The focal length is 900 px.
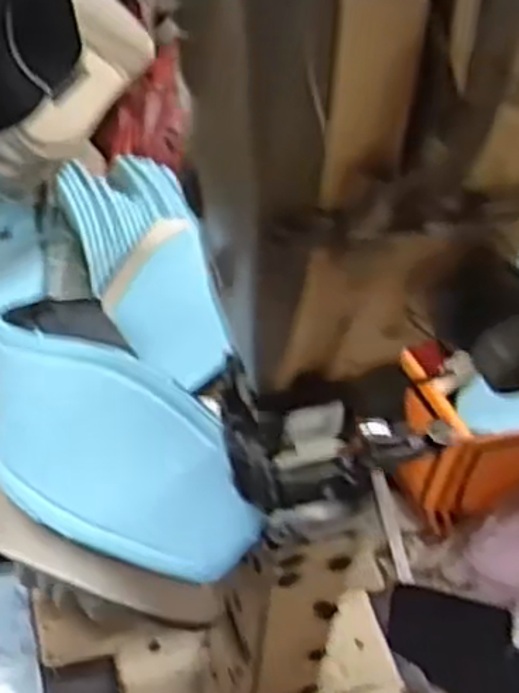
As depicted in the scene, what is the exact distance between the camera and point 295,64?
0.185 m

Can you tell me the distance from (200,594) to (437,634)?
7.78 inches

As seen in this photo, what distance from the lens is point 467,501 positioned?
0.523m

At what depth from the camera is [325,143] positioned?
0.199 metres

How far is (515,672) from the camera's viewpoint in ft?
1.626

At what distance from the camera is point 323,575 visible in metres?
0.367

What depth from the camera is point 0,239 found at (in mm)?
567

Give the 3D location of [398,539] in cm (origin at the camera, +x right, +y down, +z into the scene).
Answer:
(8.0, 11.3, 53.8)

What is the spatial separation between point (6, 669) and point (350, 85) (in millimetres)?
396

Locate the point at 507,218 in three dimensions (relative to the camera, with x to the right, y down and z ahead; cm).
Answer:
(6.1, -3.2, 23.2)

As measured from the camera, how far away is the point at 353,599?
1.657 ft

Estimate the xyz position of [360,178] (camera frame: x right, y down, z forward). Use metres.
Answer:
(0.022, -0.038, 0.206)

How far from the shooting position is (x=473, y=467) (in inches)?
19.53

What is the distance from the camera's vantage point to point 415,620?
1.690 feet
